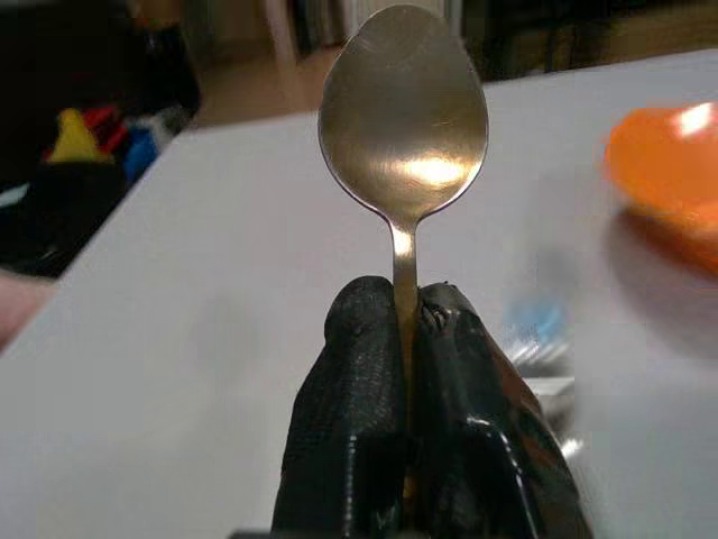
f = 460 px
The z-distance from the camera to the spoon seen at (404,118) is 11 centimetres.
The distance between the camera and pixel (273,364) comes out to 27 centimetres.
From where the picture was taken, pixel (242,429) is about 24 centimetres away.
Pixel (679,391) lies at roughly 22 centimetres from the camera.
Pixel (637,261) sits 29 centimetres from the camera.
Pixel (466,145) has a depth from the camera of 11 centimetres.
The depth at pixel (401,252) is 11 centimetres.
The distance from the camera to pixel (509,267) is 31 centimetres.
